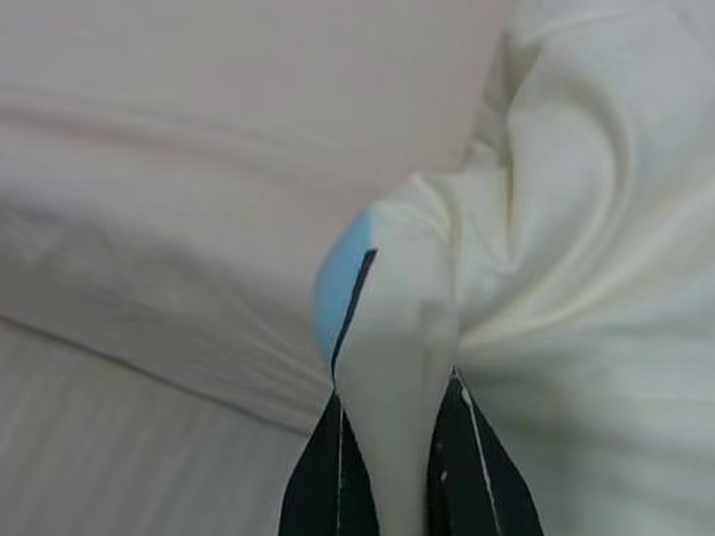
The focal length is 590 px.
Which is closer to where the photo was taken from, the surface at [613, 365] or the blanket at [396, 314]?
Looks like the blanket at [396, 314].

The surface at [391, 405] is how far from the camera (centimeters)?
Approximately 7.6 centimeters.

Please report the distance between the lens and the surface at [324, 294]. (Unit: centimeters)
The depth is 8.6 centimeters.

